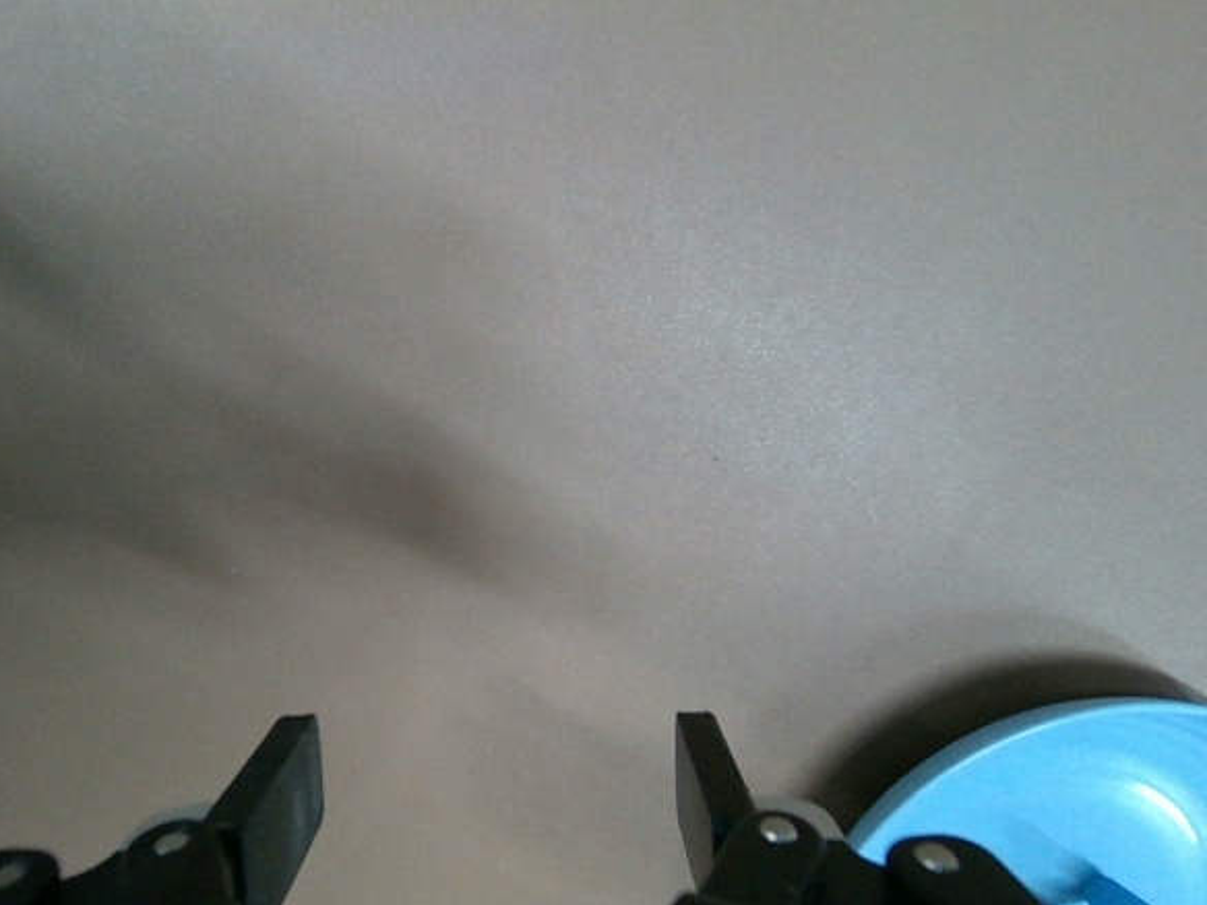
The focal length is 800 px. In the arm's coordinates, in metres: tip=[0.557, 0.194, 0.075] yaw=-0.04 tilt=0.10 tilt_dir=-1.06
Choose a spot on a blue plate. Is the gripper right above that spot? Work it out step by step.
Blue plate: pixel (1086, 794)
Going straight down, the gripper lands at: (497, 592)
Error right in the image ≈ 0.191 m
Error up in the image ≈ -0.074 m
Image right, in the arm's axes = (cos(yaw), sin(yaw)) = (cos(-0.04), sin(-0.04)) = (0.999, -0.040)
Image up, in the arm's axes = (-sin(yaw), cos(yaw)) = (0.040, 0.999)
Move = error right × image right + error up × image up = 0.191 × (0.999, -0.040) + (-0.074) × (0.040, 0.999) = (0.188, -0.082) m
Target = tip + move = (0.557, 0.194) + (0.188, -0.082) = (0.745, 0.112) m
Distance to move = √(0.188² + (-0.082)²) = 0.205 m
Lined up (within 0.02 m)? 0.205 ≥ 0.02, so no
